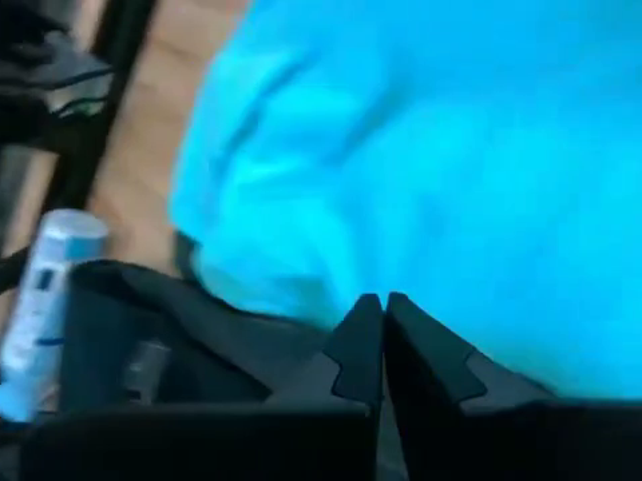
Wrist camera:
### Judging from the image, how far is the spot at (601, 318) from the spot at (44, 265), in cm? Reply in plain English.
The spot at (44, 265) lies at a distance from the spot at (601, 318) of about 46.8cm.

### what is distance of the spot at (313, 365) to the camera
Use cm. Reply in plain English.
The picture puts the spot at (313, 365) at a depth of 6.7cm.

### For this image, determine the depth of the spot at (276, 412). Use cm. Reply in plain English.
The camera's distance to the spot at (276, 412) comes out to 3.4cm.

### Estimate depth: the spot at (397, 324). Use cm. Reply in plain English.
The spot at (397, 324) is at a depth of 8.4cm.

